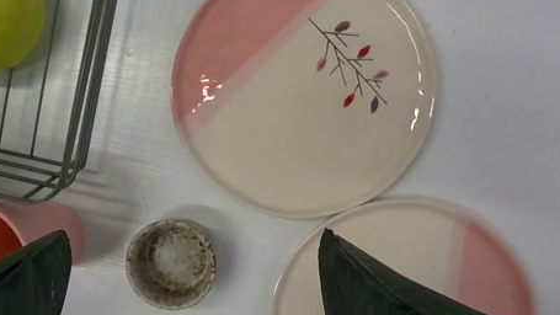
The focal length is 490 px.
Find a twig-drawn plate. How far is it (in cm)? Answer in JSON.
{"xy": [304, 81], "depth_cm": 39.5}
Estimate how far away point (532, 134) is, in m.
0.39
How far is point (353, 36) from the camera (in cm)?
38.9
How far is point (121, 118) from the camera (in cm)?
41.7
